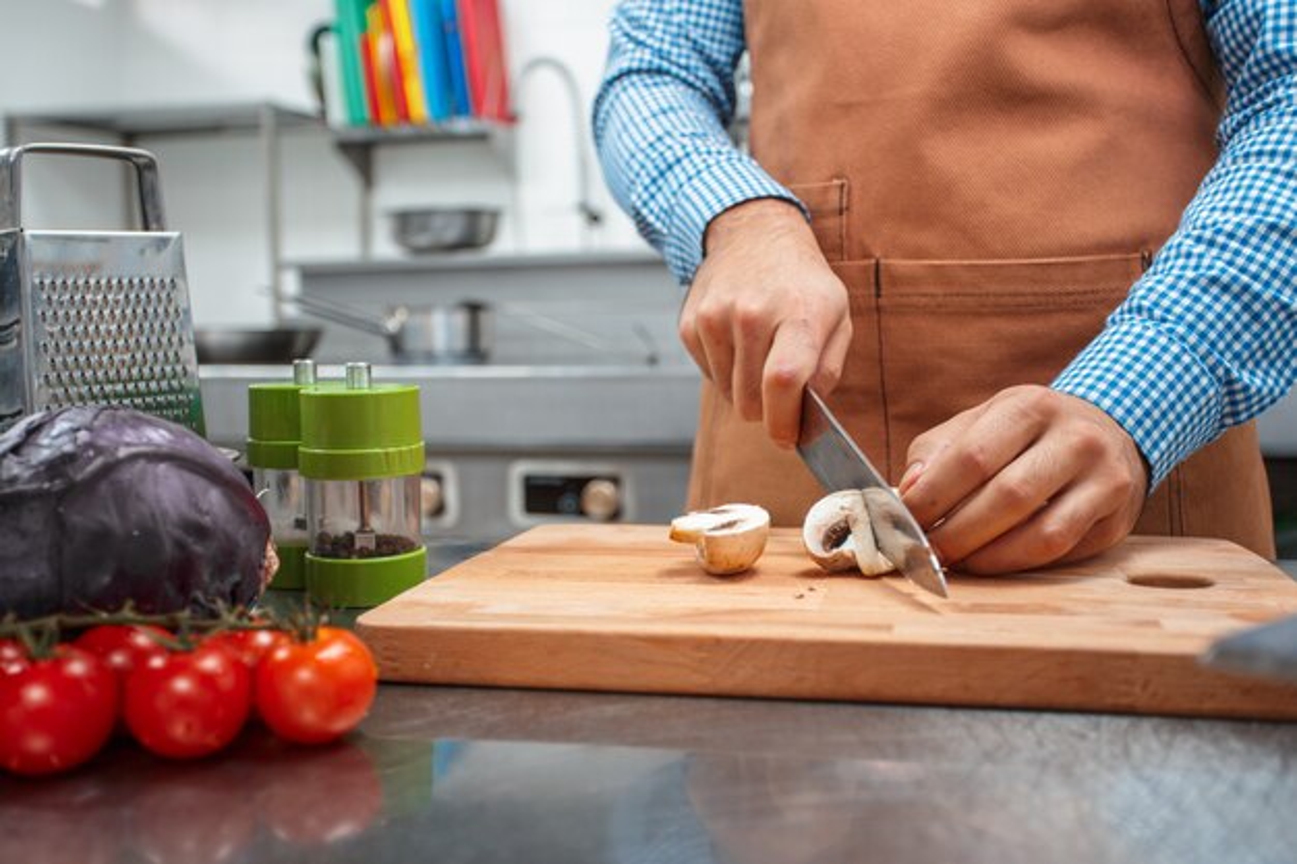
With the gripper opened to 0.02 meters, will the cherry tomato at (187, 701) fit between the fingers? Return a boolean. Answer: False
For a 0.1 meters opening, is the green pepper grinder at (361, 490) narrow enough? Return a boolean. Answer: True
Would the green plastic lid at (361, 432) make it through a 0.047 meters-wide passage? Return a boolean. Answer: False
